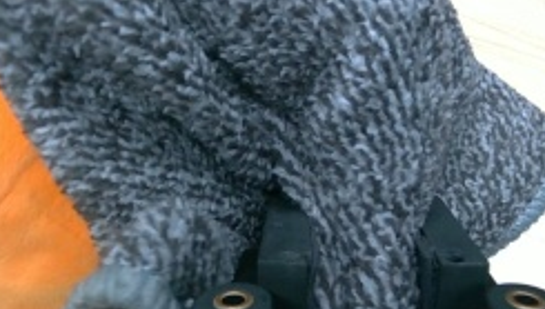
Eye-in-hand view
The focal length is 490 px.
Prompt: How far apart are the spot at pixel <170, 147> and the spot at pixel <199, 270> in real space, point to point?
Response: 22 mm

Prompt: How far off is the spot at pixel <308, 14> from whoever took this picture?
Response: 82 mm

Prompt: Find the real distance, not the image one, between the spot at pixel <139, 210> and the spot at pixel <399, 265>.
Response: 46 mm

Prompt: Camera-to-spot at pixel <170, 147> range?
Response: 87 mm

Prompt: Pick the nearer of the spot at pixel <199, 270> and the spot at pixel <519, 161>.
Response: The spot at pixel <199, 270>

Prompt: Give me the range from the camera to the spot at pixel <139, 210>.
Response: 86 mm

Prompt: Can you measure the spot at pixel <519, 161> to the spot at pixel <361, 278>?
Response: 60 mm

